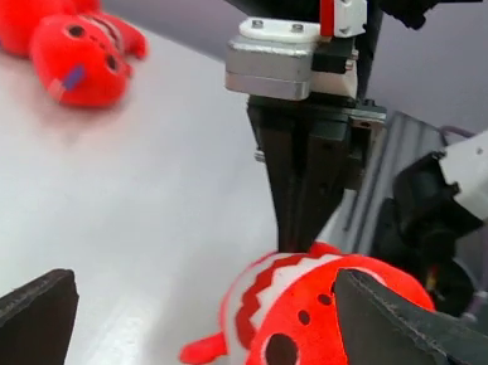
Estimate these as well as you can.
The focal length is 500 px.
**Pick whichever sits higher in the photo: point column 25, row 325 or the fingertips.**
The fingertips.

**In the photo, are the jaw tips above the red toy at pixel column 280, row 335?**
Yes.

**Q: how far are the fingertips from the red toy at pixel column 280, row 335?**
4.1 in.

